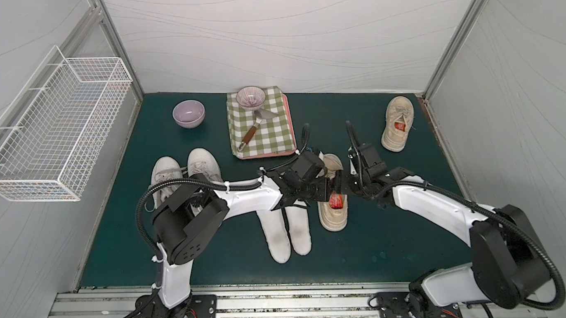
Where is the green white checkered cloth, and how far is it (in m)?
(273, 135), 1.096 m
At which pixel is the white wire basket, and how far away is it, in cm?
(46, 146), 69.4 cm
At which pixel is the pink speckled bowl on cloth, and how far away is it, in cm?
(248, 97), 119.2 cm
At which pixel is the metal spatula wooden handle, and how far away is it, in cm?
(260, 113), 118.3 cm
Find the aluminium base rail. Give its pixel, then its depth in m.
(240, 309), 0.765 m
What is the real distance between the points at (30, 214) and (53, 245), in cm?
12.4
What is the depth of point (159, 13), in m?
0.98
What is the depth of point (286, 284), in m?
0.82
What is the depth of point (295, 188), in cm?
71.1
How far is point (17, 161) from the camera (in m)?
0.63
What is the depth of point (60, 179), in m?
0.55
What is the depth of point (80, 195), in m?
0.60
